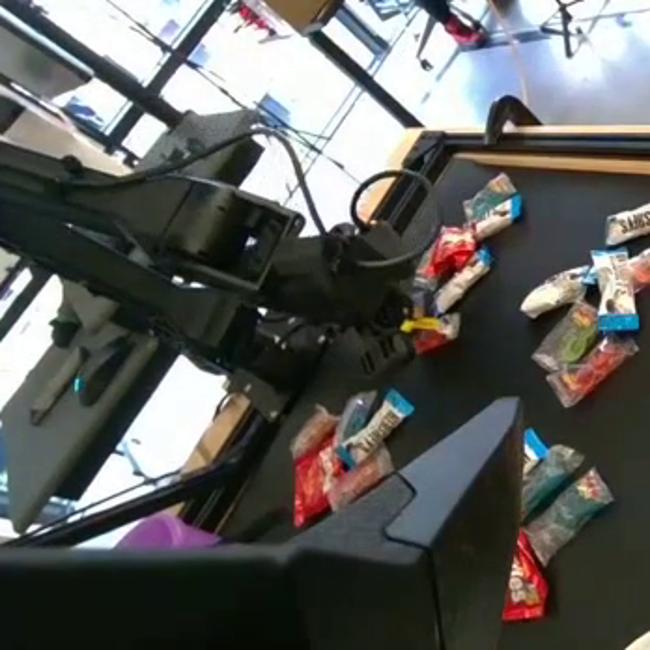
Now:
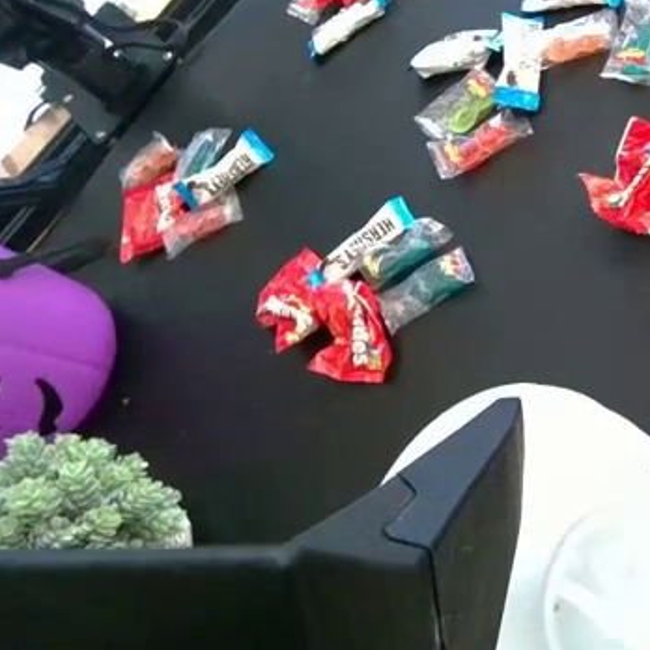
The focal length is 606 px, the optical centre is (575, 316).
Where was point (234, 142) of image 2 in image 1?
[380, 402]
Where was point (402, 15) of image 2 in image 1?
[505, 269]
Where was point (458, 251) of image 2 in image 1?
[592, 472]
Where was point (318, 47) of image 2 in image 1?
[440, 308]
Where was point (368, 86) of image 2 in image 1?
[487, 334]
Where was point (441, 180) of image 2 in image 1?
[565, 408]
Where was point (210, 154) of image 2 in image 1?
[361, 416]
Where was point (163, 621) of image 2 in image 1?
on the gripper
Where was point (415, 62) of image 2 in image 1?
[524, 307]
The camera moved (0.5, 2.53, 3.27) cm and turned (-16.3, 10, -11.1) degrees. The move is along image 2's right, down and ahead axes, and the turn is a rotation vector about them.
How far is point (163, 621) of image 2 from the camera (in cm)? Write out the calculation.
In image 1: it moves with the camera, so can't triangulate
Depth by eye ≈ 3.5 cm
